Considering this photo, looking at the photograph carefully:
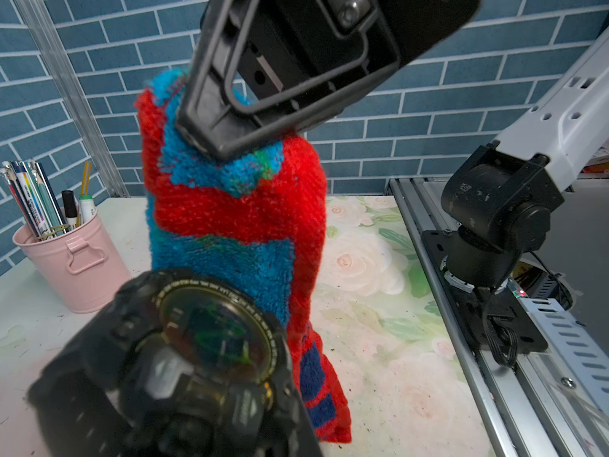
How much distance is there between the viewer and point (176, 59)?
52.1 cm

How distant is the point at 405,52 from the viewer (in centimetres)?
10.2

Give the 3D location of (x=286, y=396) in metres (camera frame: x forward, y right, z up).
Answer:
(0.073, -0.005, -0.047)

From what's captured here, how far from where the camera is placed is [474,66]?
50.6 centimetres

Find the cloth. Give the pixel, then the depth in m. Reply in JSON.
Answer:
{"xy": [233, 221], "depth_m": 0.079}

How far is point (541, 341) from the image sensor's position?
0.29 metres

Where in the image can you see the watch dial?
(213,332)

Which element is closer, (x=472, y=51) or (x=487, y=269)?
(x=487, y=269)

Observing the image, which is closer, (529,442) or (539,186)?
(529,442)

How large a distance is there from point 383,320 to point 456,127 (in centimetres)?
43.0

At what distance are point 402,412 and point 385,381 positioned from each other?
0.03 meters

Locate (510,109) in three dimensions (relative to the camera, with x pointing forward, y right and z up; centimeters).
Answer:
(53.8, 37.6, 20.4)

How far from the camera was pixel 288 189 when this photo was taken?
7.8cm

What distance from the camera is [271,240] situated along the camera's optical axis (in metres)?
0.08

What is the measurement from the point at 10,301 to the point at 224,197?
0.51m

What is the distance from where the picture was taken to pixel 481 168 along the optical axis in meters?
0.29

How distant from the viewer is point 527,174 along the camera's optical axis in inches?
10.12

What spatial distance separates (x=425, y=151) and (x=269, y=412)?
2.005 ft
